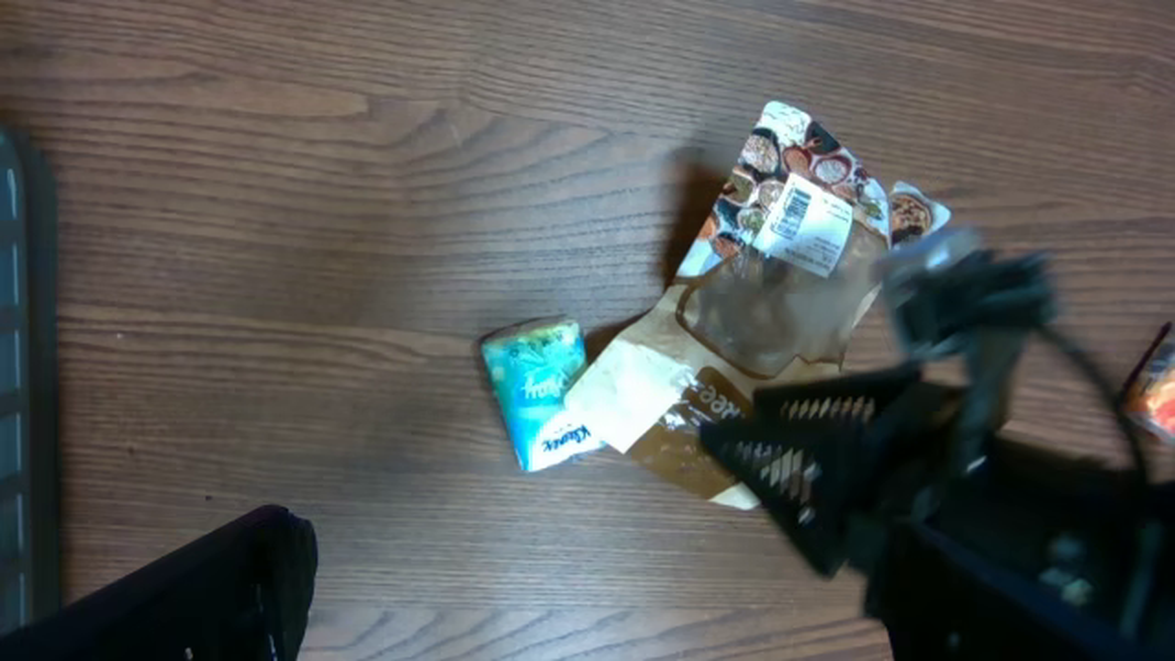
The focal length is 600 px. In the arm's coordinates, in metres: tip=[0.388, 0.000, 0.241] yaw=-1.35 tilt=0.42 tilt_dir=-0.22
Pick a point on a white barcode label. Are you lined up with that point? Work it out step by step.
White barcode label: at (801, 237)
Going straight down, the gripper lands at: (509, 366)
Gap right in the image ~ 0.141 m
Gap up in the image ~ 0.068 m
Image right, in the arm's axes = (cos(yaw), sin(yaw)) = (cos(-1.35), sin(-1.35)) = (0.219, -0.976)
Image up, in the arm's axes = (-sin(yaw), cos(yaw)) = (0.976, 0.219)
Move = gap right * image right + gap up * image up = 0.141 * (0.219, -0.976) + 0.068 * (0.976, 0.219) = (0.097, -0.123) m
Target = tip + move = (0.388, 0.000) + (0.097, -0.123) = (0.485, -0.123) m
Length of the move = sqrt(0.097**2 + (-0.123)**2) = 0.157 m
Lined up (within 0.02 m)? 0.157 >= 0.02, so no
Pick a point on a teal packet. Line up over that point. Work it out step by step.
Teal packet: at (533, 351)
Going straight down, the gripper lands at: (509, 366)
Gap right in the image ~ 0.012 m
Gap up in the image ~ 0.009 m
Image right, in the arm's axes = (cos(yaw), sin(yaw)) = (cos(-1.35), sin(-1.35)) = (0.219, -0.976)
Image up, in the arm's axes = (-sin(yaw), cos(yaw)) = (0.976, 0.219)
Move = gap right * image right + gap up * image up = 0.012 * (0.219, -0.976) + 0.009 * (0.976, 0.219) = (0.011, -0.010) m
Target = tip + move = (0.388, 0.000) + (0.011, -0.010) = (0.399, -0.010) m
Length of the move = sqrt(0.011**2 + (-0.010)**2) = 0.015 m
Already lined up (within 0.02 m)? 0.015 < 0.02, so yes
